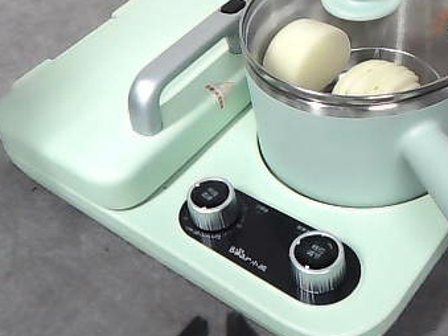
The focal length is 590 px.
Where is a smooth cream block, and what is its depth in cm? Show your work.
Pixel: (372, 76)
Edge pixels: (340, 77), (416, 77)
Apparent size = 416 - 340 = 76 px
Actual size ~ 4.8 cm
Depth = focal length * actual size / apparent size = 590 * 4.8 / 76 = 37.3 cm
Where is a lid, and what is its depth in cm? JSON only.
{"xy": [410, 9], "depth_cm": 39.6}
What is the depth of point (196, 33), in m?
0.44
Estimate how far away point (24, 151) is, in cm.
46.6
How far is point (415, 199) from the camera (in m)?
0.39
